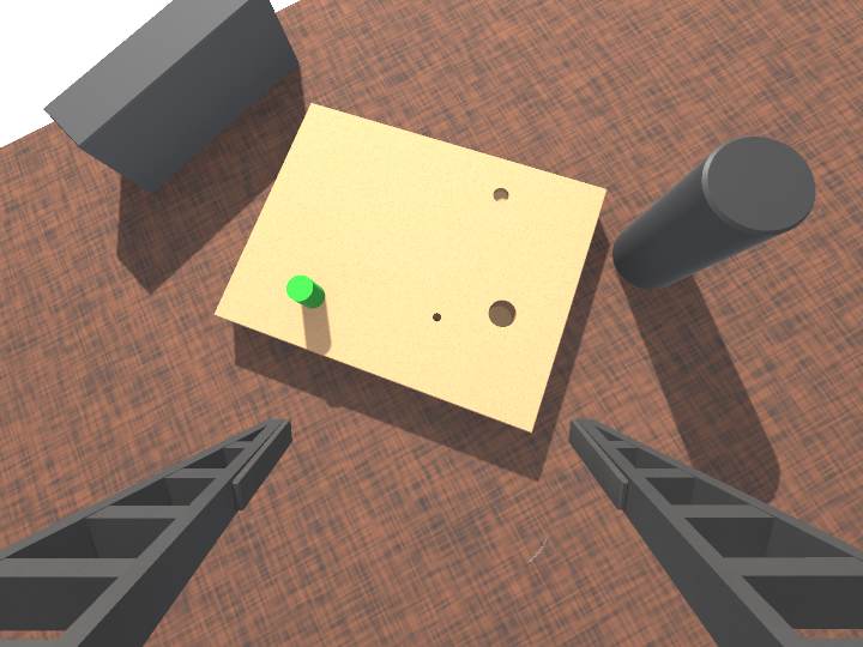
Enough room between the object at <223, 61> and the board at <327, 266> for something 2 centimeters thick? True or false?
True.

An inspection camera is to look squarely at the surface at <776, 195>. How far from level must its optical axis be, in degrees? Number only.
90

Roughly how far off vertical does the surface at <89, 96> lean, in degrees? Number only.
90

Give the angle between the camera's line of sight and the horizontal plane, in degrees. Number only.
80

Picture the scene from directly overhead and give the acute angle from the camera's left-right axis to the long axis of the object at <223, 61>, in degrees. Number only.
46

